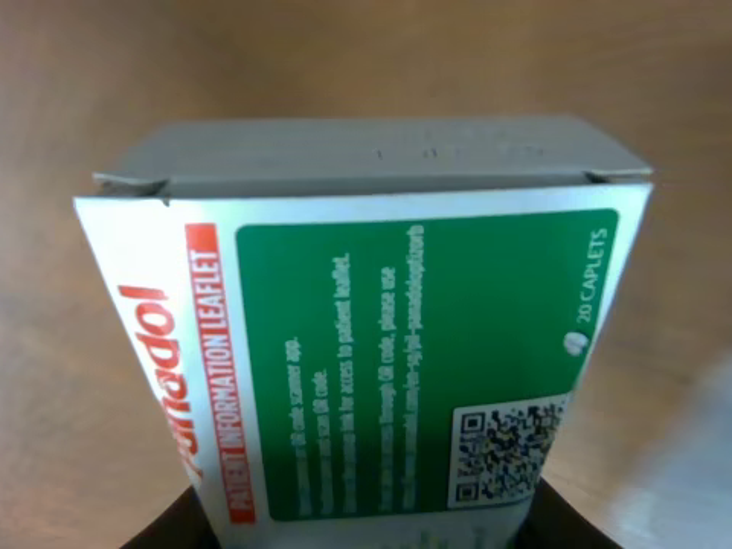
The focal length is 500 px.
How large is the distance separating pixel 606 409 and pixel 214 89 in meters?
0.188

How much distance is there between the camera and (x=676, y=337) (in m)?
0.192

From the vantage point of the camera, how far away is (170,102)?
0.138 metres

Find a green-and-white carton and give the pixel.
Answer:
(372, 351)

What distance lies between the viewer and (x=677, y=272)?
181mm

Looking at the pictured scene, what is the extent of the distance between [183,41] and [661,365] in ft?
0.673

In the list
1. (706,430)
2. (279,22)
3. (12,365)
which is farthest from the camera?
(706,430)

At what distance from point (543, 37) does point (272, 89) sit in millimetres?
81

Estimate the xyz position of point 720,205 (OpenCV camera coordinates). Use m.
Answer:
(0.127, -0.025, 0.174)

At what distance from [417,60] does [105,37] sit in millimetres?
84

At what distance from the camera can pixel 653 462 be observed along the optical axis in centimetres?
21.5

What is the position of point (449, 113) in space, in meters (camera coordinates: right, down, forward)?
(0.025, -0.049, 0.150)

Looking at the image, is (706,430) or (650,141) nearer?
(650,141)

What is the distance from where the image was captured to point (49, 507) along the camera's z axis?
180mm

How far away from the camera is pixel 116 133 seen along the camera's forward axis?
0.456 ft

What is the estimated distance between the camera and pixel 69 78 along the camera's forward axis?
0.435ft

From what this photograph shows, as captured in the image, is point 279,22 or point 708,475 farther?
point 708,475

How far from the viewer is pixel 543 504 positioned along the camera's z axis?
0.063 m
